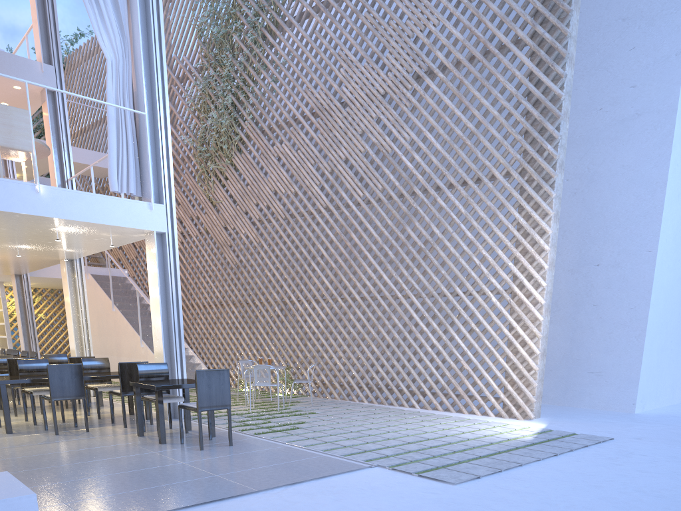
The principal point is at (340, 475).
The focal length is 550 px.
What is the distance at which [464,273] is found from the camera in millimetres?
5292

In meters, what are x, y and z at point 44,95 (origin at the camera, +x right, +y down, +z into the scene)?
(-2.47, -3.17, 4.56)

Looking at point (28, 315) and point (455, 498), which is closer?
point (455, 498)

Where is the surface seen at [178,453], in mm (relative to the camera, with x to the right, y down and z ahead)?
(-823, -113, 2783)

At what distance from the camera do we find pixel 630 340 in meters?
4.29

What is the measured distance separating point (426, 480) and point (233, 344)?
4325mm

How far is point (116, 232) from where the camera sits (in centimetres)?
358

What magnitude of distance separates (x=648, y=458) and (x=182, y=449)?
7.84 feet

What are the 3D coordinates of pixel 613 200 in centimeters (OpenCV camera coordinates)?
(210, -212, 422)

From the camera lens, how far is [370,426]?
3.61 metres

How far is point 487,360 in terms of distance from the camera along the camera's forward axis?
407cm

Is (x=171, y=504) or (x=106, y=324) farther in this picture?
(x=106, y=324)

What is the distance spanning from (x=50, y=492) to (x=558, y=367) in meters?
4.14

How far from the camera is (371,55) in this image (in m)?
4.31

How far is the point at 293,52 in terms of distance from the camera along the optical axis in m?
4.73

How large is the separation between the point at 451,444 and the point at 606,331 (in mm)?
2241

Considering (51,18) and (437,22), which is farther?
(51,18)

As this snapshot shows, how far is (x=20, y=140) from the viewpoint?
3.07m

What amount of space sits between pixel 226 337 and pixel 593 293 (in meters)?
3.69

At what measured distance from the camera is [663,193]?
397 centimetres

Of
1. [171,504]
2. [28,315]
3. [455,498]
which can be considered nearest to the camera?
[171,504]

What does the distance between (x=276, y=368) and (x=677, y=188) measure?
129 inches

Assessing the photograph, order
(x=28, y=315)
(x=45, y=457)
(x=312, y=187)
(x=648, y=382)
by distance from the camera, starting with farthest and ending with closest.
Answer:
(x=28, y=315) → (x=312, y=187) → (x=648, y=382) → (x=45, y=457)
